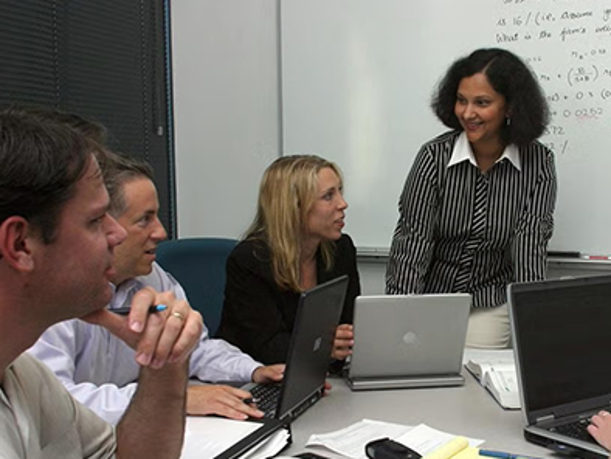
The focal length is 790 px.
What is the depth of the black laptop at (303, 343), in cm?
182.8
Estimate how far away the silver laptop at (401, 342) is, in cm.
207.0
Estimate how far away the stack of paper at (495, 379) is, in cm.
210.2
